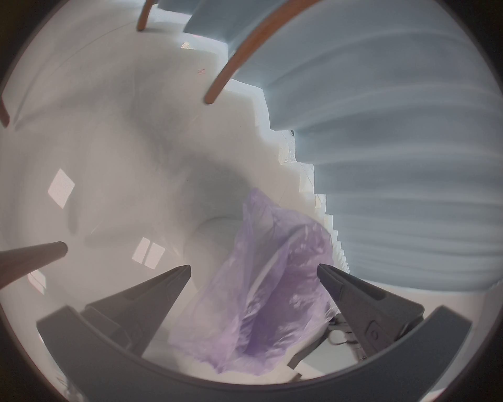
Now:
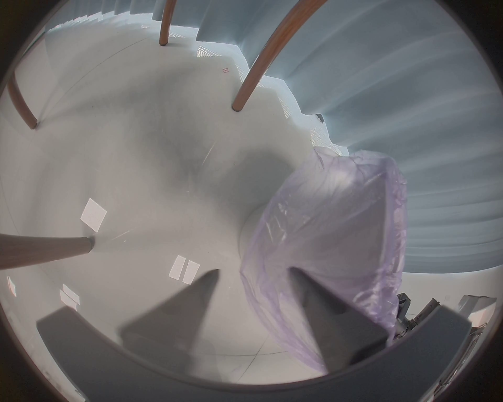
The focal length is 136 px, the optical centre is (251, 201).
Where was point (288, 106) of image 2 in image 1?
[259, 118]
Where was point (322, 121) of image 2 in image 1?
[293, 136]
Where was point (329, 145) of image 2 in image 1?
[292, 162]
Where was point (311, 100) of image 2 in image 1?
[282, 117]
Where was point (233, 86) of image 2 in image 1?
[204, 92]
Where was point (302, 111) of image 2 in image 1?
[271, 126]
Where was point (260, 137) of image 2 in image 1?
[219, 152]
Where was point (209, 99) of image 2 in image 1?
[174, 106]
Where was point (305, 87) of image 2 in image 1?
[279, 102]
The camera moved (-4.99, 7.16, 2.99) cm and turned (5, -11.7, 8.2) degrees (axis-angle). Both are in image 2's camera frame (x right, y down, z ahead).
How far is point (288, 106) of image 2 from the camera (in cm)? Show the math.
Same point in image 1: (259, 118)
Lens distortion: too large to triangulate
Depth ≈ 39.0 cm
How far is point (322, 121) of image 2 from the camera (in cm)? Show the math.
Same point in image 1: (293, 136)
Lens distortion: too large to triangulate
Depth ≈ 47.6 cm
